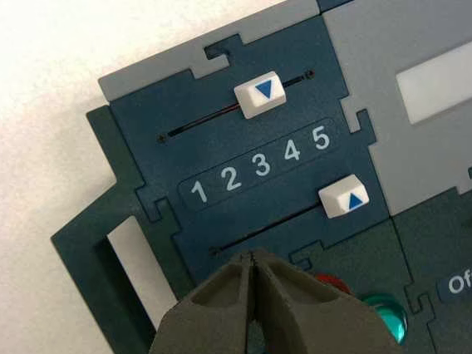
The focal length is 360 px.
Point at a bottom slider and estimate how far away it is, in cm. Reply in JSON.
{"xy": [344, 197], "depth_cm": 15.3}
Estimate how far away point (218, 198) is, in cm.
16.0
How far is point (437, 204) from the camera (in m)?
0.18
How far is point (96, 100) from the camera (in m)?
0.23
